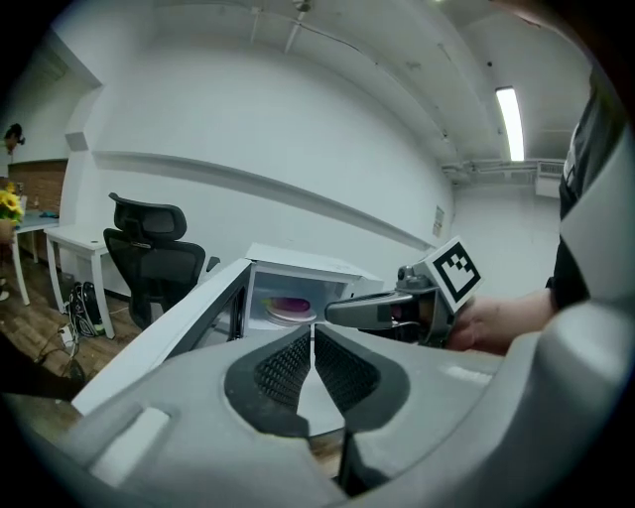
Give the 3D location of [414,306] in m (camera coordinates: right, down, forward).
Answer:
(0.110, 0.060, 0.144)

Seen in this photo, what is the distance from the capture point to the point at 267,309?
0.481 metres

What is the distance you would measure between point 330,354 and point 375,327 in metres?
0.089

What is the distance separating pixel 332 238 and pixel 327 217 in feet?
0.806

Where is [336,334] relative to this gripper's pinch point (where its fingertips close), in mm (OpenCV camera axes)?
(5, -1, -23)

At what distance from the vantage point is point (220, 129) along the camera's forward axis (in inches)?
37.60

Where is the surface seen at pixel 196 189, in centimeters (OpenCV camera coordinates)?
(-106.2, -56.6, 108.0)

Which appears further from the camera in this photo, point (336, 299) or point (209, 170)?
point (209, 170)

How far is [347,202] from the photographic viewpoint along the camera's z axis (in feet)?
5.141

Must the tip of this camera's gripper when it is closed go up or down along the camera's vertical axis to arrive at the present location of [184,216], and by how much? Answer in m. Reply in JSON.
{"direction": "up", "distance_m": 0.194}

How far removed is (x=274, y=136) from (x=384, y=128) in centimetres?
151.9

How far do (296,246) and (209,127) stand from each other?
4.611 ft

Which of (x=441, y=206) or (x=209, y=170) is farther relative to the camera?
(x=441, y=206)

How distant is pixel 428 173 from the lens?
211.1cm

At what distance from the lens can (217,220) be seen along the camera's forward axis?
3.974ft

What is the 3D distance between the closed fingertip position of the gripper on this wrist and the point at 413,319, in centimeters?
11.1

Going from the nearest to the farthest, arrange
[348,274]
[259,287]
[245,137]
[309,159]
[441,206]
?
[348,274], [259,287], [245,137], [309,159], [441,206]

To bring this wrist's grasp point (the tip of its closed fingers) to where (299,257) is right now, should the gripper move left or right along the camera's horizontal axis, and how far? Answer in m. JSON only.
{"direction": "left", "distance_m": 0.067}

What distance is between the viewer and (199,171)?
105.4 centimetres

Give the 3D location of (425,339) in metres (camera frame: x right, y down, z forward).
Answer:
(0.122, 0.098, 0.132)

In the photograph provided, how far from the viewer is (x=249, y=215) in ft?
4.321

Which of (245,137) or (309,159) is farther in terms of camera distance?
(309,159)

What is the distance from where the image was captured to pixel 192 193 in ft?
3.526

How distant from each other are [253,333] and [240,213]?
3.886 ft

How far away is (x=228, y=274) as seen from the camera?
232 mm

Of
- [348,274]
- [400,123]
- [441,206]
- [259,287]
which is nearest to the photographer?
[348,274]

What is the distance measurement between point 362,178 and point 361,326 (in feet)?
5.844
